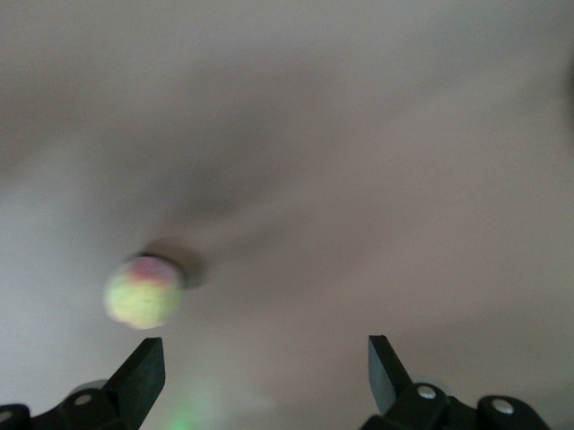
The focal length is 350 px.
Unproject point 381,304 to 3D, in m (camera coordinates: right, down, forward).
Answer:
(0.113, 0.107, 0.423)

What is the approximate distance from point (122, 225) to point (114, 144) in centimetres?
9.5

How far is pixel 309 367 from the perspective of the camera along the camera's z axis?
507 millimetres

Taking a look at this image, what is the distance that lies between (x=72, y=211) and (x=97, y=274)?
0.089 meters

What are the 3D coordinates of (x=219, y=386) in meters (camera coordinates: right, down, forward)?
(-0.110, 0.268, 0.542)

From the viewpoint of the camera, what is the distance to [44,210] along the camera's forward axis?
373mm

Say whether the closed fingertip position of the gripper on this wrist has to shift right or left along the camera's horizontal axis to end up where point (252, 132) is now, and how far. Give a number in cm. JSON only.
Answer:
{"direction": "left", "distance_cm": 2.2}

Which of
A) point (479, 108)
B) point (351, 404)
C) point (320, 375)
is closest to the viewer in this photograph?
point (479, 108)

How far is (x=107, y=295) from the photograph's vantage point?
0.438 m

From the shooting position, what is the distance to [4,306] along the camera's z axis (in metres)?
0.459

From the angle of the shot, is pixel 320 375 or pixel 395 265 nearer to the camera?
pixel 395 265

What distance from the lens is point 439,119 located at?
11.62 inches

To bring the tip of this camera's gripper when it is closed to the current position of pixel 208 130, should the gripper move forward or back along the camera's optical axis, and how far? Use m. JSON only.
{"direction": "forward", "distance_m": 0.150}

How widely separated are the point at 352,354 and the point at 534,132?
347 millimetres

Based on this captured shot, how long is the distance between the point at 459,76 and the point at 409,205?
0.123m

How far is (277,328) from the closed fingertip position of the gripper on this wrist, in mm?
311

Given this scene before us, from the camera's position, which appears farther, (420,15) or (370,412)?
(370,412)

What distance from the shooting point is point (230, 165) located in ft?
1.085

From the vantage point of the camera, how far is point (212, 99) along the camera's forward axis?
0.980 ft

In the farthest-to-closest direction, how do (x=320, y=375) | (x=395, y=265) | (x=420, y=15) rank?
(x=320, y=375) > (x=395, y=265) > (x=420, y=15)

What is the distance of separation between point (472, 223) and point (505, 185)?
0.048 metres

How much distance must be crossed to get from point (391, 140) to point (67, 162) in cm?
31.3

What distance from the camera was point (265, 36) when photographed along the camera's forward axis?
0.269 meters

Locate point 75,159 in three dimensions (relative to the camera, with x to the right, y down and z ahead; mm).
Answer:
(-210, -57, 339)

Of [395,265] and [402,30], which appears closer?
[402,30]

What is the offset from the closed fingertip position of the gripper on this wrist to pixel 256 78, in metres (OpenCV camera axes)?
(-0.017, -0.174, 0.123)

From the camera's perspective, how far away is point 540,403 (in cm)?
51.6
